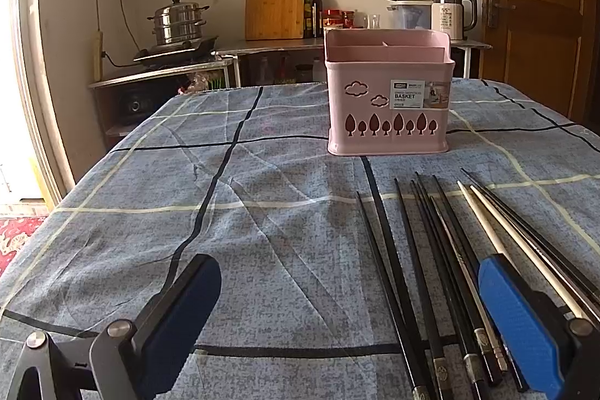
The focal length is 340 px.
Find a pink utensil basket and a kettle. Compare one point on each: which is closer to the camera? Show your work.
Pink utensil basket: pixel (387, 96), depth ≈ 37.4 cm
Kettle: pixel (453, 12), depth ≈ 129.0 cm
Comparison: 37.4 < 129.0
Closer to the camera: pink utensil basket
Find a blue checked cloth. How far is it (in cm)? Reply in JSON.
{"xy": [257, 217], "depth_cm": 28.1}
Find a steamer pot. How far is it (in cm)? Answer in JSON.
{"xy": [179, 26], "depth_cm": 130.5}
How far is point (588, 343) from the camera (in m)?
0.055
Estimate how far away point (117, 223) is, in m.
0.265
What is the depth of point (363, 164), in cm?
36.9
